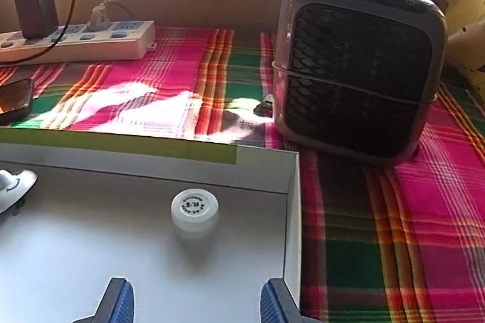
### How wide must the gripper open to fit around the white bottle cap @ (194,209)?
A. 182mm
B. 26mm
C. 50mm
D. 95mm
B

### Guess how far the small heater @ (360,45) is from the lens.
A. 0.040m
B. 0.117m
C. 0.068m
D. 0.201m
D

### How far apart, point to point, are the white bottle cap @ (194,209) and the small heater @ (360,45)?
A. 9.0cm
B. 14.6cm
B

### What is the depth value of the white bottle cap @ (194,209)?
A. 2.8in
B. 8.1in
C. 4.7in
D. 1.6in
B

